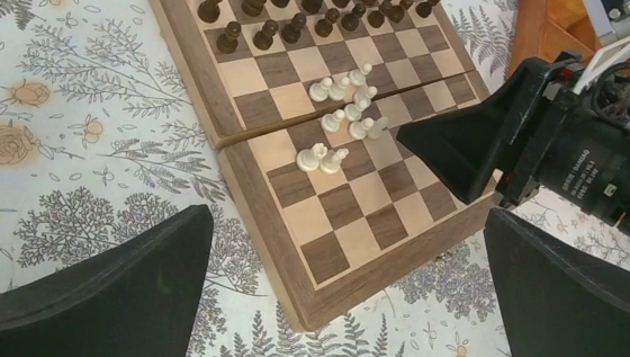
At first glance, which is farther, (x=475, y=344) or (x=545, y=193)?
(x=545, y=193)

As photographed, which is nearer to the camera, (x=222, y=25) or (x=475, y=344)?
(x=222, y=25)

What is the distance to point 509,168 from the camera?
0.311 metres

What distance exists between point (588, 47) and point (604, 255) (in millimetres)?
264

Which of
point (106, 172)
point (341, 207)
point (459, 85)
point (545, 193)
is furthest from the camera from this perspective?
point (545, 193)

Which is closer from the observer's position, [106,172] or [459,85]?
[106,172]

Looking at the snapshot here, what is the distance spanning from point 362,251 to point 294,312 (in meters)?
0.070

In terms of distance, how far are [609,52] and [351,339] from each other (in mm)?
265

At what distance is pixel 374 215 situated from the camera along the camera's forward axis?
387mm

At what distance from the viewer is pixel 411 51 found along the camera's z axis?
0.462 m

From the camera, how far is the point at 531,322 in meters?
0.110

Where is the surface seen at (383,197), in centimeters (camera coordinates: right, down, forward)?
(5.7, 1.6, 39.6)

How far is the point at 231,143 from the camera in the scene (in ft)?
1.200

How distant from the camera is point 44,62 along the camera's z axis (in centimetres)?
35.0

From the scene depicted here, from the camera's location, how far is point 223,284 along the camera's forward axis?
0.349 metres

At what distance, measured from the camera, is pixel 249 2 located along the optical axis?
1.283 feet

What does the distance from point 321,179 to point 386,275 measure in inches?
3.53

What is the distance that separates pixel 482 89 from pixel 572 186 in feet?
0.755

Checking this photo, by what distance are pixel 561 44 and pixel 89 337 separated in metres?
0.618

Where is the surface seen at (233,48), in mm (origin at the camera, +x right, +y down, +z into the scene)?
(-63, -101, 379)

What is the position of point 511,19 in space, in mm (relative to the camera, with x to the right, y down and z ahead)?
(254, -205, 595)

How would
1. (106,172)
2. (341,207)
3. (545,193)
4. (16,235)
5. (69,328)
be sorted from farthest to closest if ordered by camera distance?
1. (545,193)
2. (341,207)
3. (106,172)
4. (16,235)
5. (69,328)

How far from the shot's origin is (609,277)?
0.284 ft
